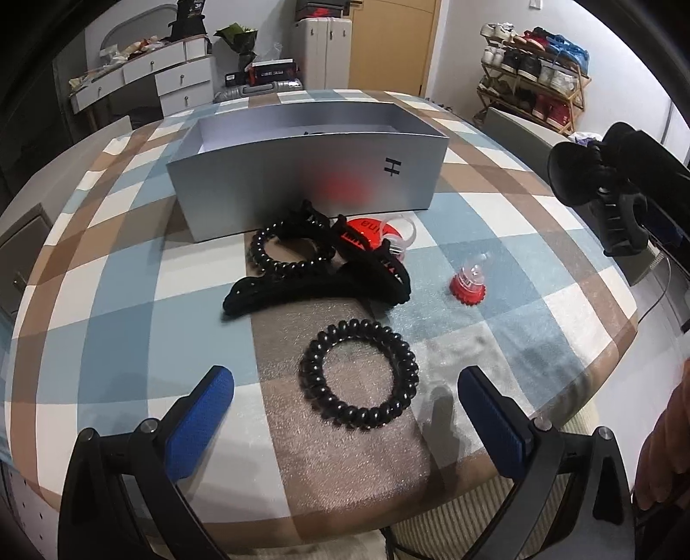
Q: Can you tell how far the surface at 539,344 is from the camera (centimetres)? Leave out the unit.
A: 13.3
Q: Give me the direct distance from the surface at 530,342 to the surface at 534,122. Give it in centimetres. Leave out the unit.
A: 154.3
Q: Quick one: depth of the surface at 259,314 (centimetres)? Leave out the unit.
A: 13.4
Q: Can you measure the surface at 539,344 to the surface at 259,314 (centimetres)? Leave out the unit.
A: 16.8
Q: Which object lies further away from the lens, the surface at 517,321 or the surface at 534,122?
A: surface at 534,122
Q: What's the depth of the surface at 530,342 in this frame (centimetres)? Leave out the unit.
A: 13.4
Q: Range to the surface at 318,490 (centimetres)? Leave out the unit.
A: 8.6
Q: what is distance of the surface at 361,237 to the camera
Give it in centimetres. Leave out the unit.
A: 14.3
